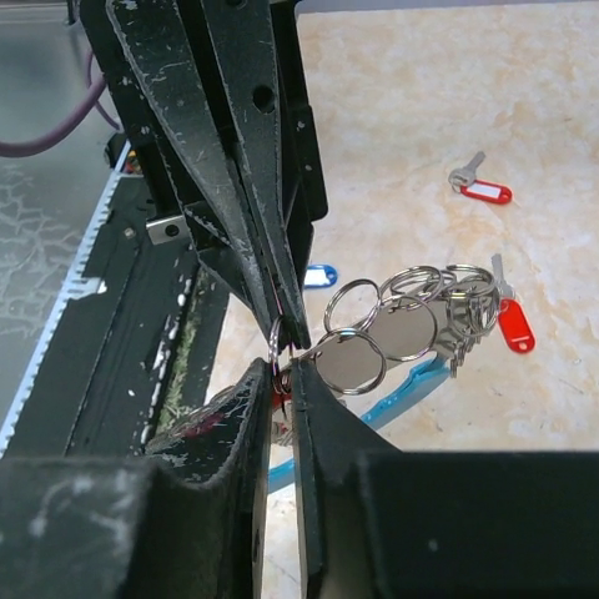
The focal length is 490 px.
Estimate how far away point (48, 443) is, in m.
0.392
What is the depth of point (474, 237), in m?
0.445
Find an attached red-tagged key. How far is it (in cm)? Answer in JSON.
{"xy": [514, 325], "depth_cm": 39.6}
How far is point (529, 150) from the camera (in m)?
0.488
